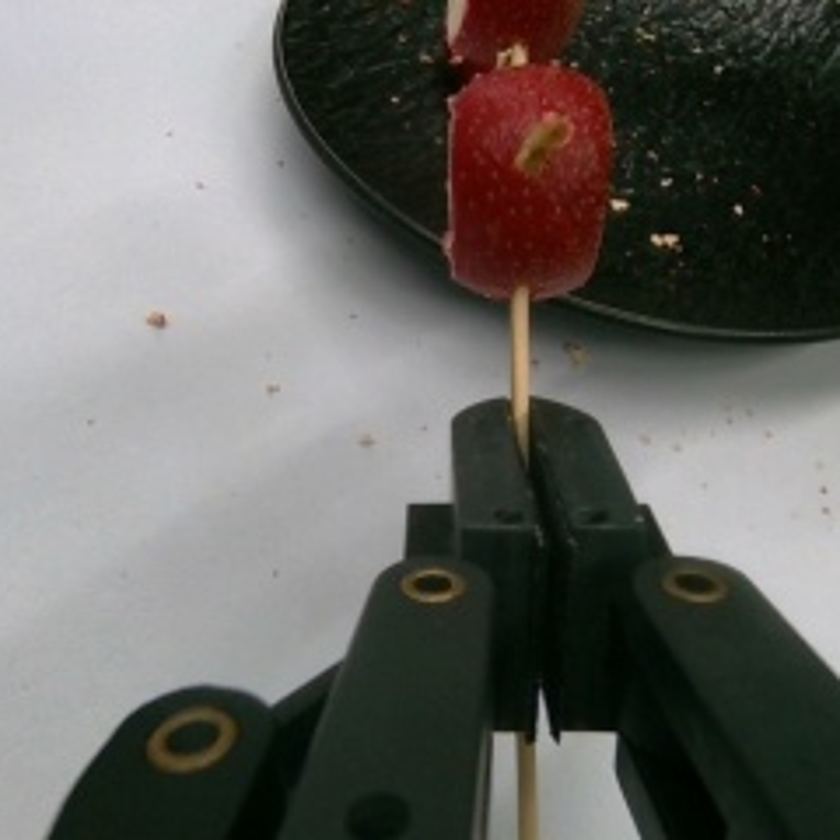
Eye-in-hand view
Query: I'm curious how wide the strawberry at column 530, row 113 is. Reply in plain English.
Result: I'd estimate 18 millimeters.
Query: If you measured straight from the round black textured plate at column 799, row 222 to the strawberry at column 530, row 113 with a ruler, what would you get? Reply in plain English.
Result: The distance is about 156 millimeters.
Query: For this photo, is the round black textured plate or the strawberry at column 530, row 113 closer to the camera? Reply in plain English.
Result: The nearer one is the strawberry.
